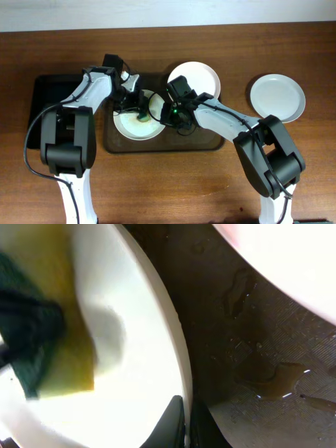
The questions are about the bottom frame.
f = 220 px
How far does the TCP still need to travel forward to reach the level of the sponge @ [51, 355], in inches? A rough figure will do. Tell me briefly.
Answer: Close to 1 inch.
Across and up/down, how far is the sponge @ [51, 355] from where the TCP is pointing, in inches? A rough figure will do. Answer in a sentence.
Answer: Shift it 3 inches to the left and 0 inches up.
